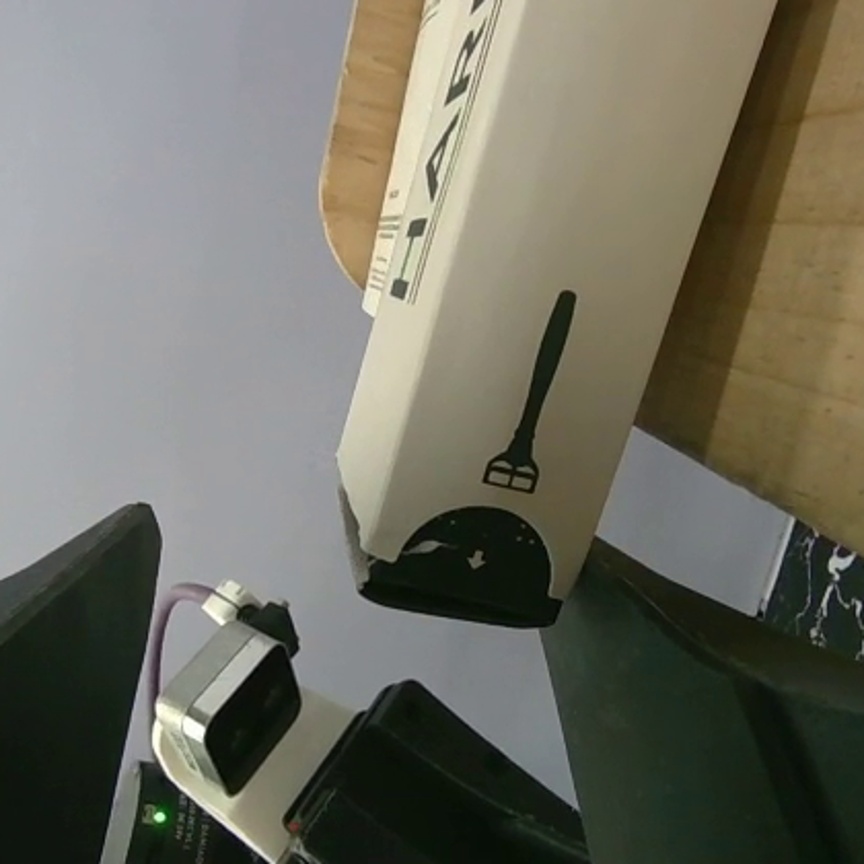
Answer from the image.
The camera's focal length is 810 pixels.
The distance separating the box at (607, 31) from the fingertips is 9.1 cm.
